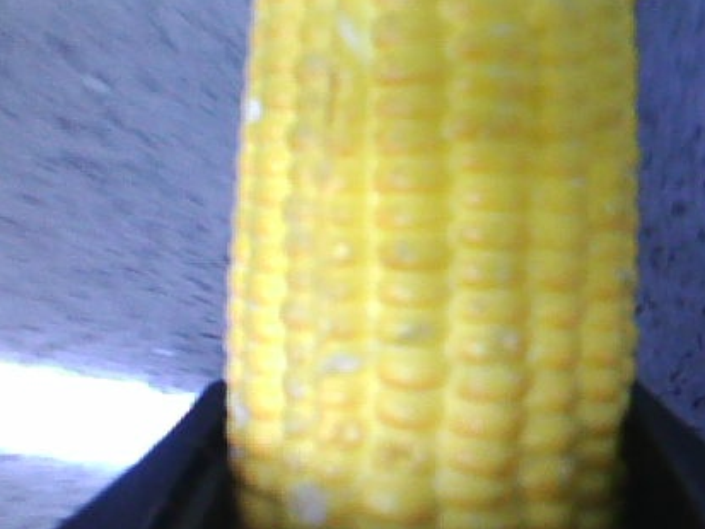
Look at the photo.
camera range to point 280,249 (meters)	0.087
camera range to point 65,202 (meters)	0.198
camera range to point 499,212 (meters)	0.081
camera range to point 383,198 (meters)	0.081
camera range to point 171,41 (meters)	0.196
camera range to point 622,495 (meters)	0.082
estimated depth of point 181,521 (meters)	0.082
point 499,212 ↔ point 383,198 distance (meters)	0.011
